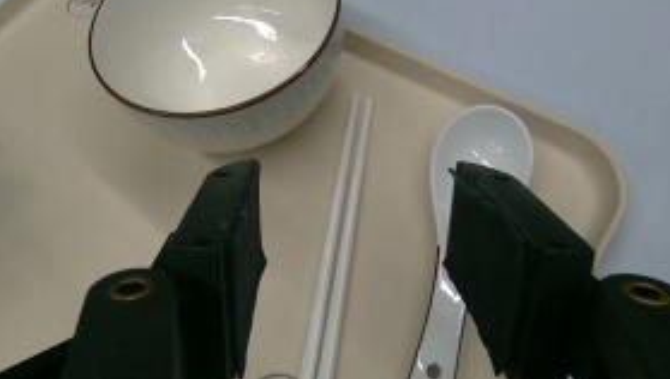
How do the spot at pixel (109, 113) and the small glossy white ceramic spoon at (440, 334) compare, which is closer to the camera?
The small glossy white ceramic spoon at (440, 334)
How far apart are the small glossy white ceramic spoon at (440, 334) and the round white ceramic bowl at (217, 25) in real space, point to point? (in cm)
Around 19.3cm
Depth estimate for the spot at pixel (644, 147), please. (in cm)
Around 24.4cm
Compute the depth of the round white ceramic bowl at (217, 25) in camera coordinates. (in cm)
Around 27.8cm
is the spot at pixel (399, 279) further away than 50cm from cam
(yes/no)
No
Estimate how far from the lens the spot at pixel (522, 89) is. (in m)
Around 0.266m
